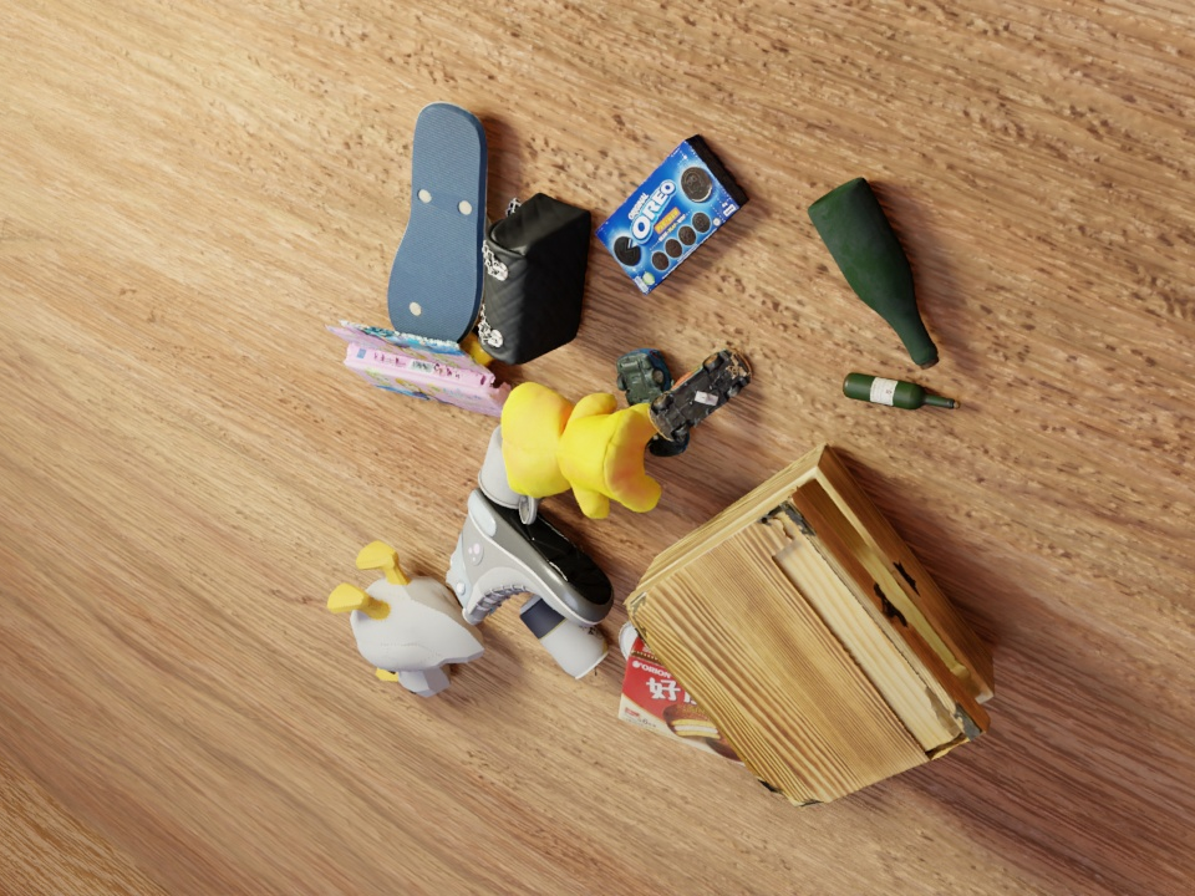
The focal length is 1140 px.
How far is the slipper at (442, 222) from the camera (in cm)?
123.3
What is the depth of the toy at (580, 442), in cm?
119.1
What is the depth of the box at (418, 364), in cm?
131.3
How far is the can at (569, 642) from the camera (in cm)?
143.8
